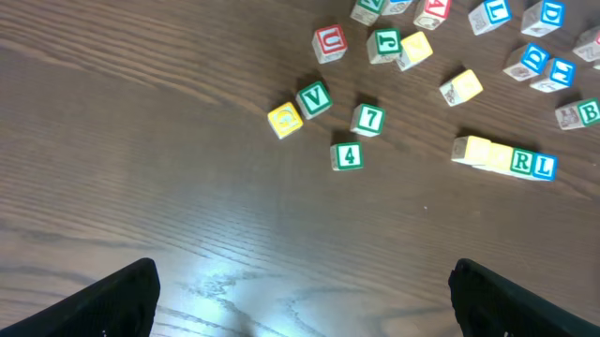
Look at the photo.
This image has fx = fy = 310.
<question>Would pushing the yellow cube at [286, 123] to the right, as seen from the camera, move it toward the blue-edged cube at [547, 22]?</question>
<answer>yes</answer>
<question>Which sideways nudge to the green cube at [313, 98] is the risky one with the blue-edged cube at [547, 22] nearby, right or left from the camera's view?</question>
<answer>right</answer>
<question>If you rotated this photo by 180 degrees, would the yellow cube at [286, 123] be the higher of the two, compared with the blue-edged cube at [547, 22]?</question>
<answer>yes</answer>
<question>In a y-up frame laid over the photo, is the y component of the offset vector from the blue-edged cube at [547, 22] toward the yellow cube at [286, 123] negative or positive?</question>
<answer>negative</answer>
